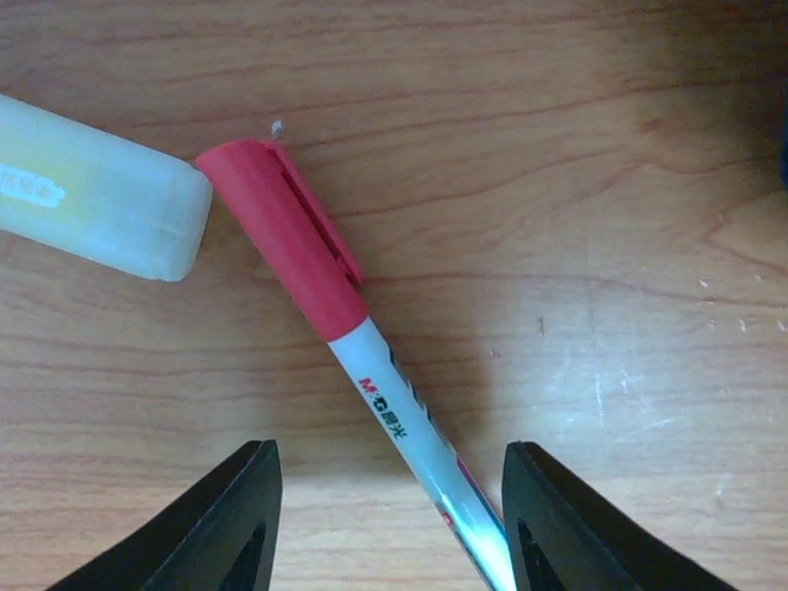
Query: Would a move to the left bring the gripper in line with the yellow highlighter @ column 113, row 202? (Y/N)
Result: Y
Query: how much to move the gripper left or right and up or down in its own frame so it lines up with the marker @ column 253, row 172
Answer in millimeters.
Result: 26 to the left, then 55 up
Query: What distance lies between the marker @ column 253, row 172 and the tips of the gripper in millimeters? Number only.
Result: 63
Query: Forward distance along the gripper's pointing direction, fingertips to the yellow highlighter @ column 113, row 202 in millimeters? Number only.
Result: 12
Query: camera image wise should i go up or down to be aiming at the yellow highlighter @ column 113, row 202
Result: up
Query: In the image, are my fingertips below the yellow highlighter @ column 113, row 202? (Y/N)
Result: Y
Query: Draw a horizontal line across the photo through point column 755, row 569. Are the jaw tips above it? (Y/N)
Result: Y
